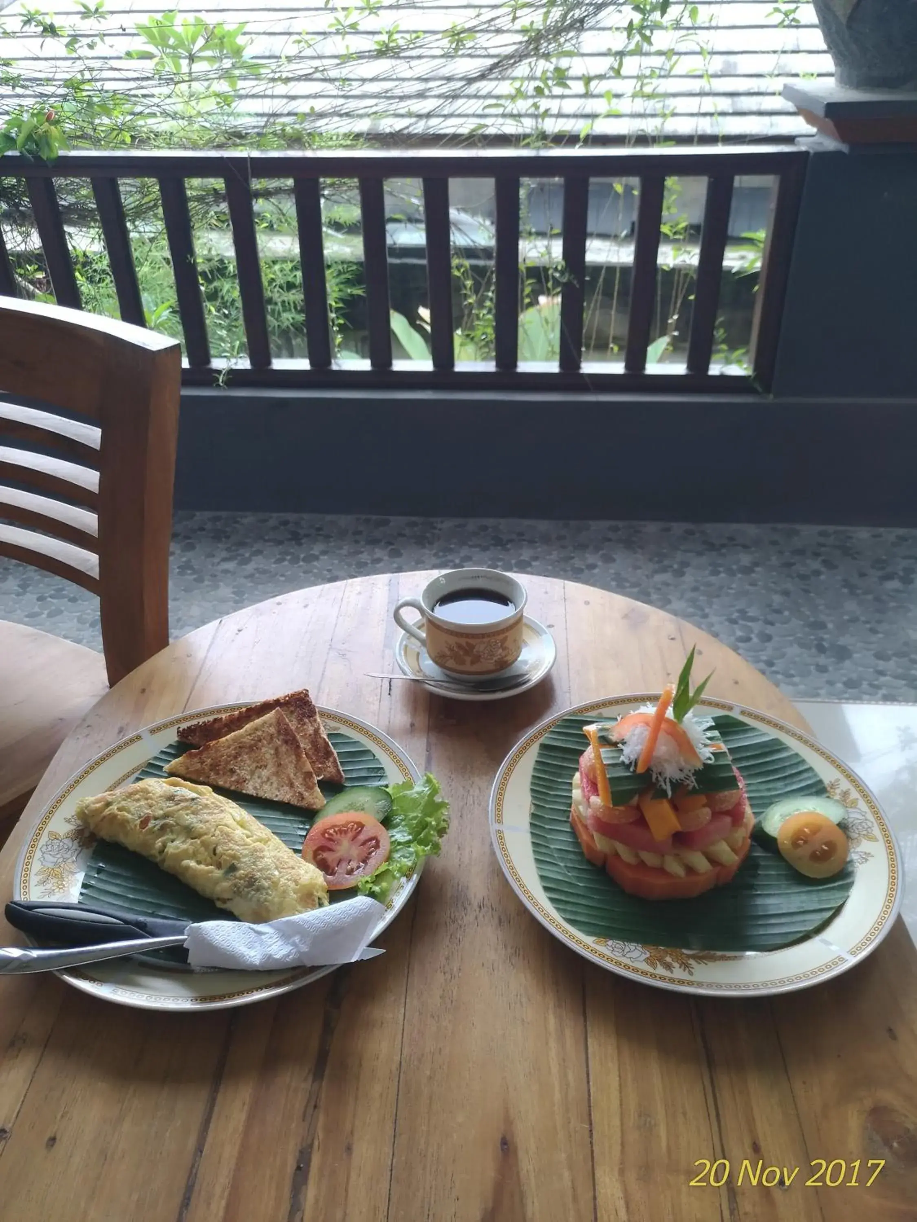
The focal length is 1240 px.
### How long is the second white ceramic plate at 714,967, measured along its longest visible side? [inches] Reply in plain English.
It's about 10.0 in long.

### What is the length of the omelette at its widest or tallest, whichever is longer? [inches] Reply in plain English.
I make the omelette about 6.7 in.

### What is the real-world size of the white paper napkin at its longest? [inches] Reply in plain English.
About 4.4 in.

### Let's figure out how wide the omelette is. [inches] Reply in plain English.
Roughly 2.3 in.

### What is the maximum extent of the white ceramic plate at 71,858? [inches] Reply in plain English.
Roughly 10.5 in.

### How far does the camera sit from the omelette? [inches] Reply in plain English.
Looks like 31.2 in.

